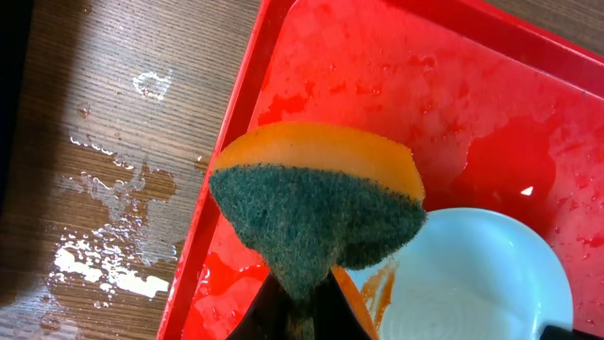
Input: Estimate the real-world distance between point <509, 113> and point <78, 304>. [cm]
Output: From point <509, 113> to point <78, 304> it is 30.6 cm.
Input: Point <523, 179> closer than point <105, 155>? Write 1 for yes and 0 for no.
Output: 0
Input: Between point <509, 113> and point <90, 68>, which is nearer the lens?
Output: Of point <90, 68> and point <509, 113>, nearest the camera position is point <90, 68>.
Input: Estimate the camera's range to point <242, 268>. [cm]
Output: Seen from the camera, point <242, 268> lies at a depth of 19.9 cm.
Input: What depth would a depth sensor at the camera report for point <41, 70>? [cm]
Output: From the viewpoint of this photo, point <41, 70> is 17.1 cm away.
